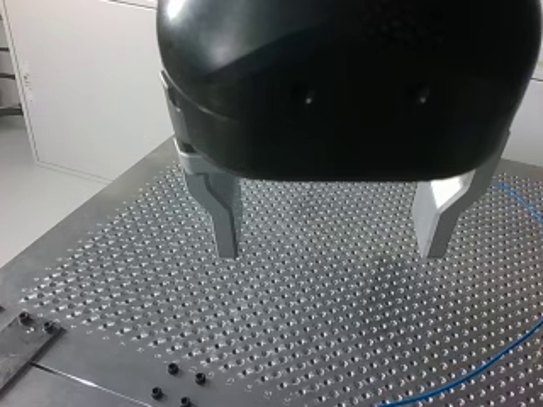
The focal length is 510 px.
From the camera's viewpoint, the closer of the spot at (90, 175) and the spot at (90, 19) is the spot at (90, 19).
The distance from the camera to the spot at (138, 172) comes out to 32.5 in.
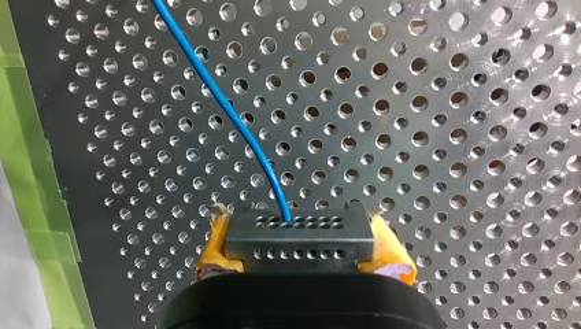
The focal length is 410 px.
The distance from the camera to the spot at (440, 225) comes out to 9.9 in.
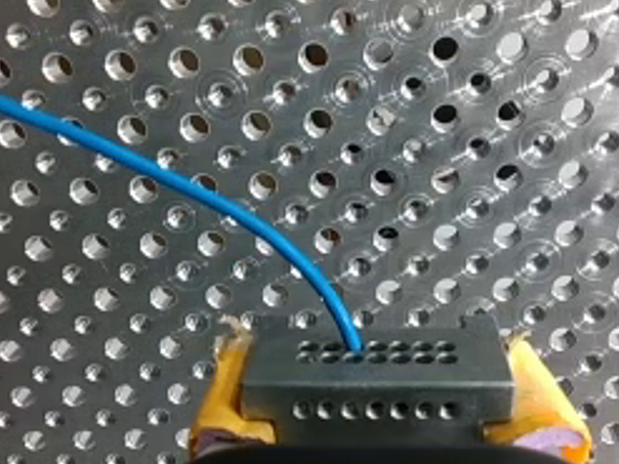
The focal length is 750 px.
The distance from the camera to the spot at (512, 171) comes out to 9.6 in.
